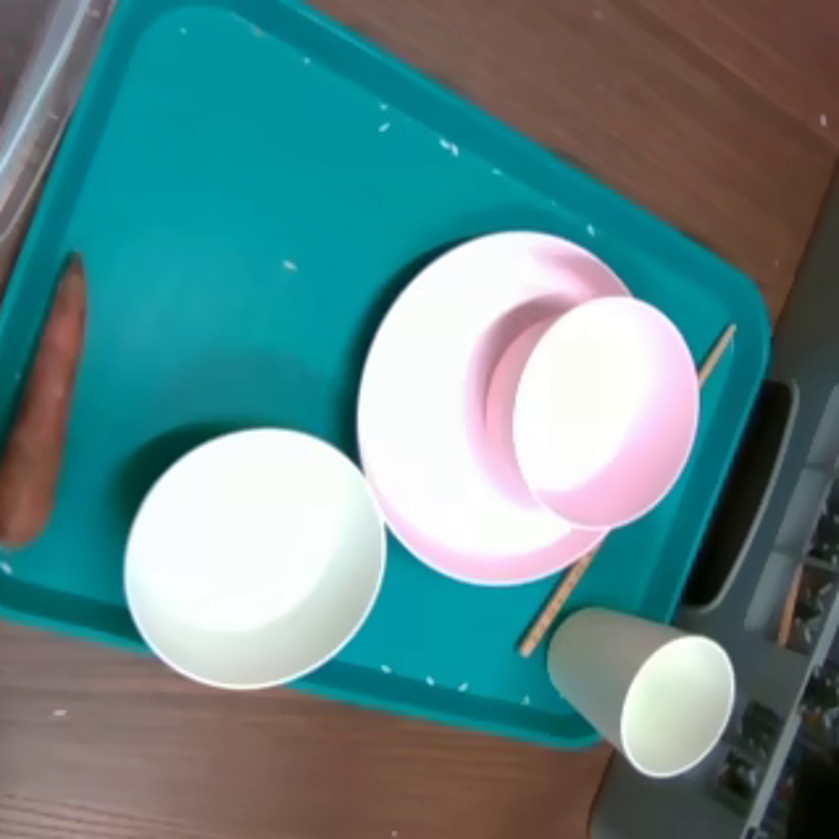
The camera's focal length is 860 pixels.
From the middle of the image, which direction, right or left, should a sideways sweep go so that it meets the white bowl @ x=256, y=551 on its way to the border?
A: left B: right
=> A
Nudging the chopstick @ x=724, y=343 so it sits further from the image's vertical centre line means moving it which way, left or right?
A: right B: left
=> A
